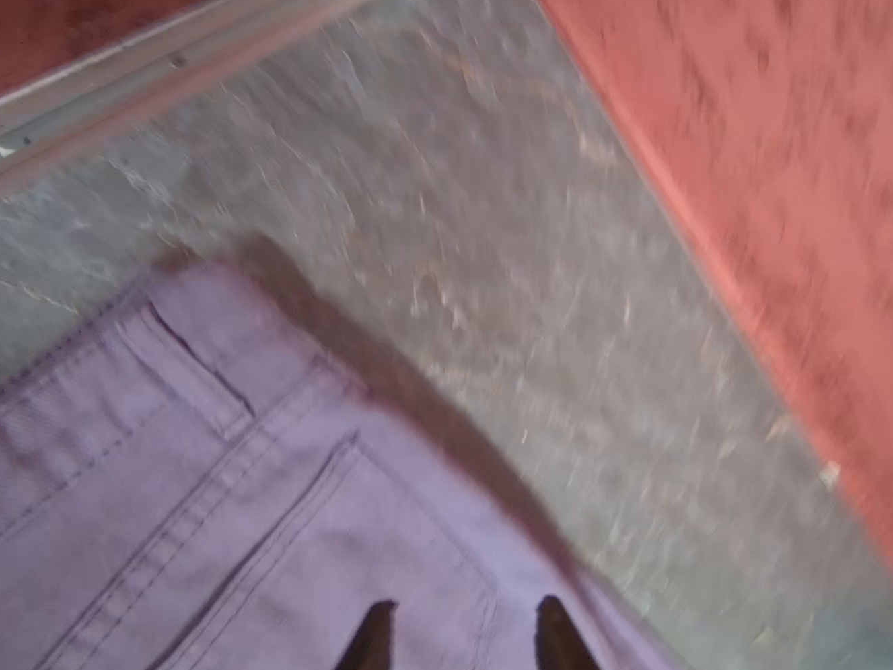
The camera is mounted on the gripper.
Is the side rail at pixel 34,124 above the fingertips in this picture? yes
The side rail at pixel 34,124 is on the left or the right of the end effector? left
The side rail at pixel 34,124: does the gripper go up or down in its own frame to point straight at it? up
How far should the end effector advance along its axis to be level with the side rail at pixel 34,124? 0.18 meters
